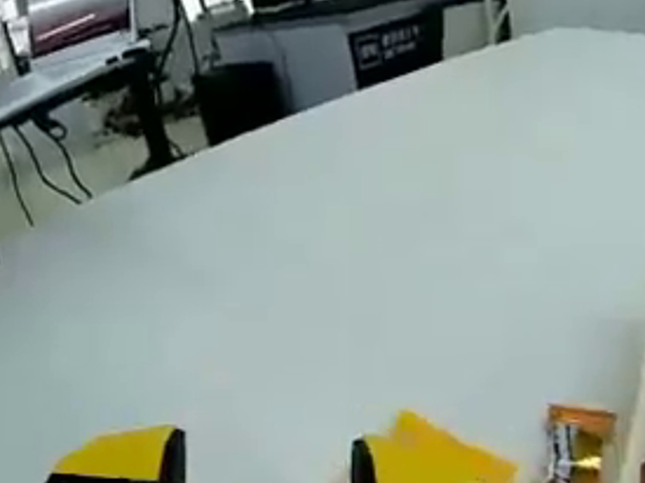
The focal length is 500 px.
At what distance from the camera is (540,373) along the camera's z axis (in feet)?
0.633

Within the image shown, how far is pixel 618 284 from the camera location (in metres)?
0.227

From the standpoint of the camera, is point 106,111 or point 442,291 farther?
point 106,111

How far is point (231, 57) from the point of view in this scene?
2675 mm

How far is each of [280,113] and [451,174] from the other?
2.289 meters

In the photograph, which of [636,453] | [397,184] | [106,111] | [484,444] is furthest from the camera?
[106,111]

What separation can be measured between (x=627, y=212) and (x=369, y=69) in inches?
77.88

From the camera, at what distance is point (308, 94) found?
2362 mm

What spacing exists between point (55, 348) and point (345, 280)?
17.9 centimetres

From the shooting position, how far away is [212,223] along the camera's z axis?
0.375 metres

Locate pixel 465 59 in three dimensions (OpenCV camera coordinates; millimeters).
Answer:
(238, -288, 741)

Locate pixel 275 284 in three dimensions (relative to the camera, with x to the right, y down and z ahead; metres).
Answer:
(-0.027, 0.026, 0.289)

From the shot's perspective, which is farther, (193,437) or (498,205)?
(498,205)

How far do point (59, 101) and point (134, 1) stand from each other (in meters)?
0.149

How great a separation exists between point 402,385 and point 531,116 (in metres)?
0.365

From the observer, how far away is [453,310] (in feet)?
0.790

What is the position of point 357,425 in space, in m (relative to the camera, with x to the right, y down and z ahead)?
(0.015, 0.074, 0.190)

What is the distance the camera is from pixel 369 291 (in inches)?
10.52

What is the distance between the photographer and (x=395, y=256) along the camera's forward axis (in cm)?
29.2

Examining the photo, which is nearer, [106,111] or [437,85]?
[437,85]

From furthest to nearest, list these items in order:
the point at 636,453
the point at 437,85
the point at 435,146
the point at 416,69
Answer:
1. the point at 416,69
2. the point at 437,85
3. the point at 435,146
4. the point at 636,453

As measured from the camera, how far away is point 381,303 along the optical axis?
25.7 centimetres

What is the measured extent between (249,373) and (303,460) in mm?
59
